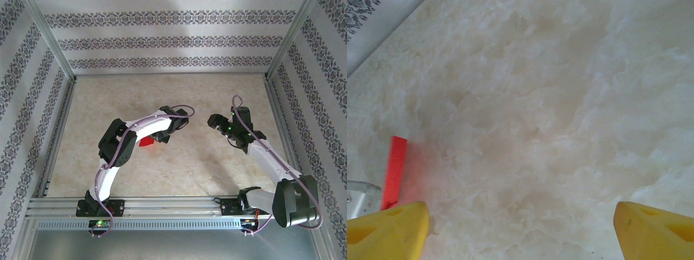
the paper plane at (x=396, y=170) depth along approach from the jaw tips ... 8.6 inches
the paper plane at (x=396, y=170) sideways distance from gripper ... Left: 8.0 inches
